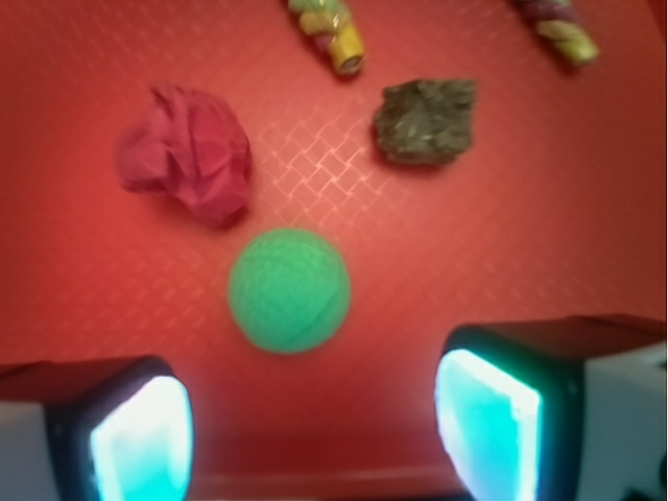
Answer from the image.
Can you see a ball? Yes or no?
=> yes
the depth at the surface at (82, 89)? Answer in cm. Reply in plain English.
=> 13.6 cm.
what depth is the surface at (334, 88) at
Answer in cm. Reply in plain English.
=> 13.8 cm or so.
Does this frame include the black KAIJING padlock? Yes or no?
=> no
